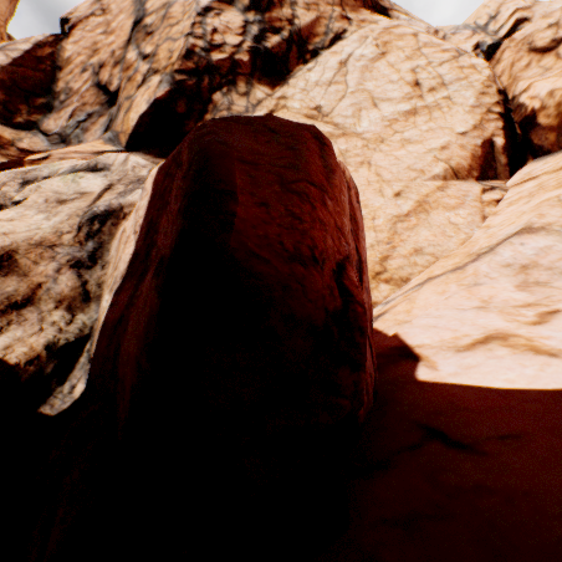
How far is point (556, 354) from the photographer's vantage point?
4489 mm

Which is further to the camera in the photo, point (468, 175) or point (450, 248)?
point (468, 175)

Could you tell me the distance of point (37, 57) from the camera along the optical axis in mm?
20853

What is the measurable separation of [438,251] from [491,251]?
1.96 m

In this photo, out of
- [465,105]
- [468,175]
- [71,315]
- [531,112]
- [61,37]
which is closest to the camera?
[71,315]

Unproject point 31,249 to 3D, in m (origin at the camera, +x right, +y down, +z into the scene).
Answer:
(-3.26, -0.45, 5.56)

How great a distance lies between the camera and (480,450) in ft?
11.2

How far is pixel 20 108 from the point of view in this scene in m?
19.7

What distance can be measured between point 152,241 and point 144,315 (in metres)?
1.46

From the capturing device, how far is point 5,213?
6.02 meters

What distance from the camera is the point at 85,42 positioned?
21.2 m

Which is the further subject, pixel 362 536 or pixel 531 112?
pixel 531 112

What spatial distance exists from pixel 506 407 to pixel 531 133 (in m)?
14.2

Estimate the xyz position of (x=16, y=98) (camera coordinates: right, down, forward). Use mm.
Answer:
(-12787, -8957, 19730)

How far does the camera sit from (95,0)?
22.4 meters

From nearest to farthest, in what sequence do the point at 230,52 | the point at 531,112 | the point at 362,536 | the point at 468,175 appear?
the point at 362,536, the point at 468,175, the point at 531,112, the point at 230,52

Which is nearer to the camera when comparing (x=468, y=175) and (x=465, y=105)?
(x=468, y=175)

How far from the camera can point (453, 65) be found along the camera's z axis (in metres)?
16.5

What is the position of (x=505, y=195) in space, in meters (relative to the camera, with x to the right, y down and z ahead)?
(7.16, -2.71, 11.85)

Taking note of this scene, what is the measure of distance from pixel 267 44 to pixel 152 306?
18.3m

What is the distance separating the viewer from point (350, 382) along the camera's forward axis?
2906mm

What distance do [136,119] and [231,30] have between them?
619 centimetres

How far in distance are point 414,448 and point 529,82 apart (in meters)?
17.3
